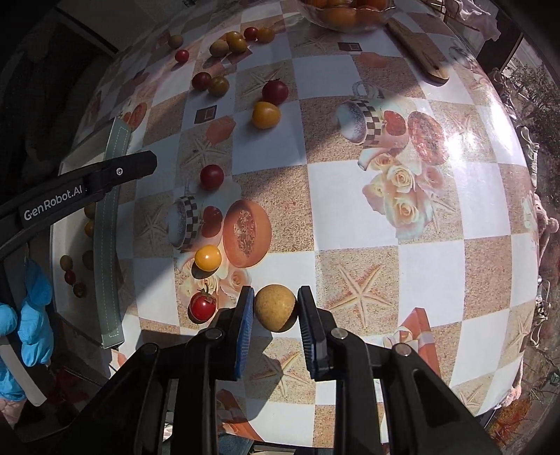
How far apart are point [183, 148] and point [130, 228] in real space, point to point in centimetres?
roughly 10.8 centimetres
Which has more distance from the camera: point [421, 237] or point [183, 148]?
point [183, 148]
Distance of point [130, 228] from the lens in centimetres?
roughly 20.5 centimetres
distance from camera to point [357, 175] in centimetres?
roughly 14.8 centimetres
